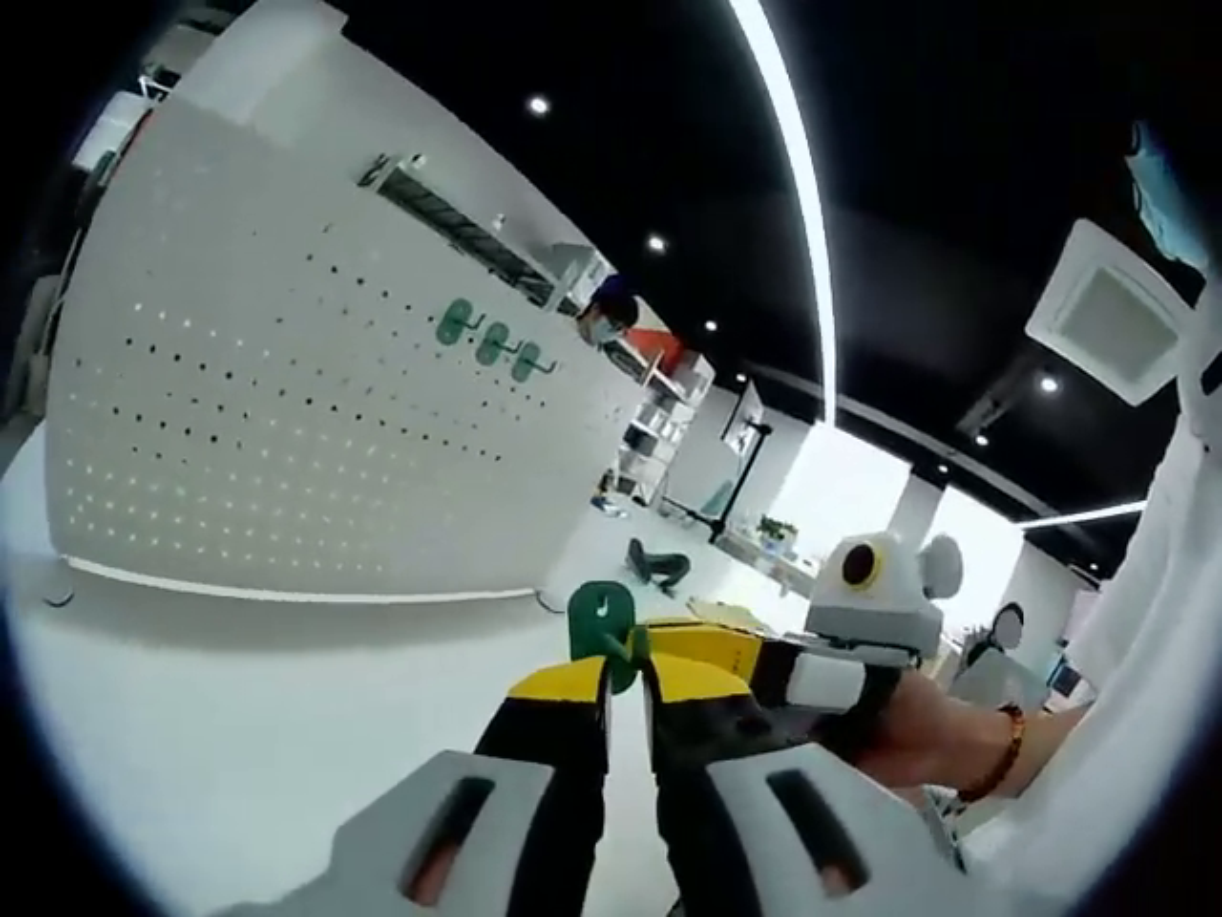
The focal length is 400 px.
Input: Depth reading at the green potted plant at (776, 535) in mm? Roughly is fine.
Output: About 3842 mm
